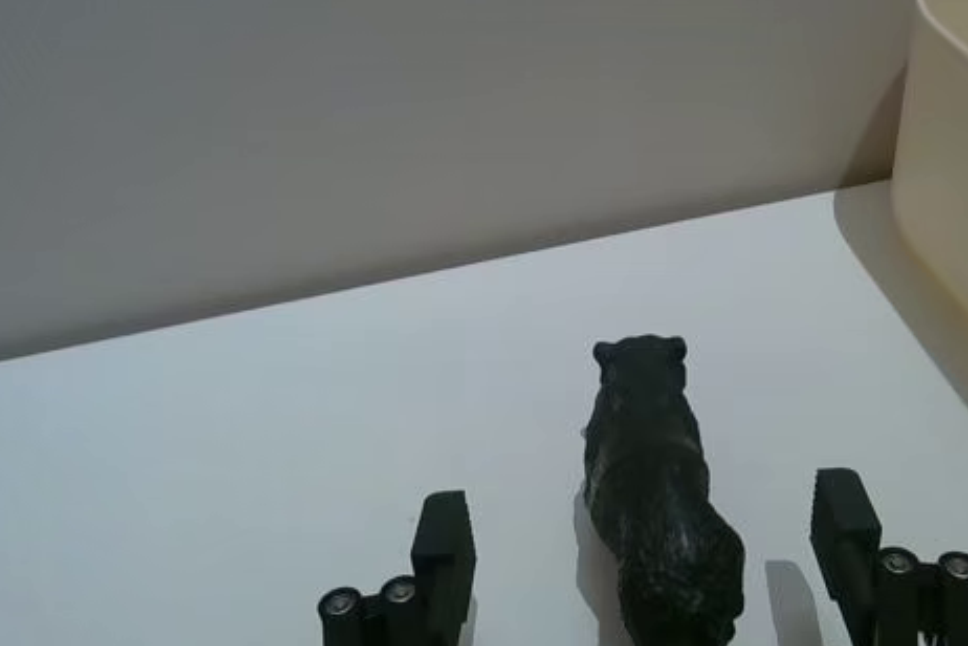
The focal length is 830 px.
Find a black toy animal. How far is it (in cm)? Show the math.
Position in the image: (654, 502)
Edge pixels: (596, 530), (709, 497)
Apparent span = √((709 - 596)² + (530 - 497)²) = 118 px
Actual span ≈ 2.4 cm
Distance from the camera = focal length · actual span / apparent span = 830 · 2.4 / 118 = 16.9 cm
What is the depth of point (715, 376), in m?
0.244
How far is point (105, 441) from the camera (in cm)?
23.2
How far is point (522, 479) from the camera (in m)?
0.221
